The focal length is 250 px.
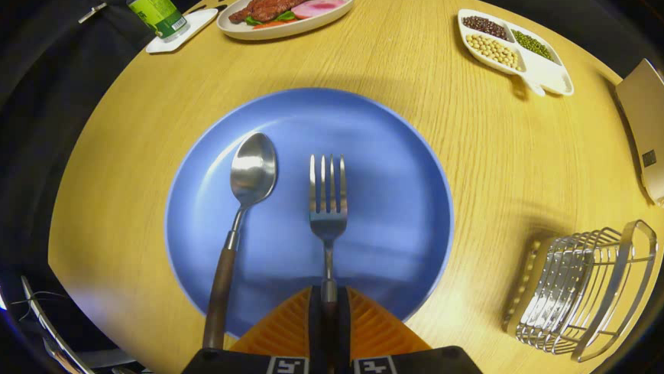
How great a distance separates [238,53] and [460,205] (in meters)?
0.299

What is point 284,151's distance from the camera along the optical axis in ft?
0.595

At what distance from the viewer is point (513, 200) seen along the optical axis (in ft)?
0.499

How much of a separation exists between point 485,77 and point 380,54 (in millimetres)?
110

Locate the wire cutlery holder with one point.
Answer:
(583,291)

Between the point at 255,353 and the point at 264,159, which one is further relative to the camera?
the point at 264,159

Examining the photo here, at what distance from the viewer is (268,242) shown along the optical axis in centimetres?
16.2

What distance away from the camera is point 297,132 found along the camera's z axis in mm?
184

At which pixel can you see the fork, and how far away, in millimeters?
(327, 203), 161 millimeters

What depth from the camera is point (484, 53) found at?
19.3 cm

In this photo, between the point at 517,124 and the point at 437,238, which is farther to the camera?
the point at 517,124

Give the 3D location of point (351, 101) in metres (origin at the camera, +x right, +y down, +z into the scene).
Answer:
(0.014, -0.071, 0.171)

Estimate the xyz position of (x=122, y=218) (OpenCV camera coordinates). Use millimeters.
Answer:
(-219, 35, 191)

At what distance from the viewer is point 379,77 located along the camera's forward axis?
0.671ft

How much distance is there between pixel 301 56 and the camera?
0.227 meters

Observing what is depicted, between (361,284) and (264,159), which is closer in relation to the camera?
(361,284)

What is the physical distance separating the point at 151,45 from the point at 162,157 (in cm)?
34.3

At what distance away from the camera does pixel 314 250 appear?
0.518 feet

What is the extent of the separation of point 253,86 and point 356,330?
24.0cm
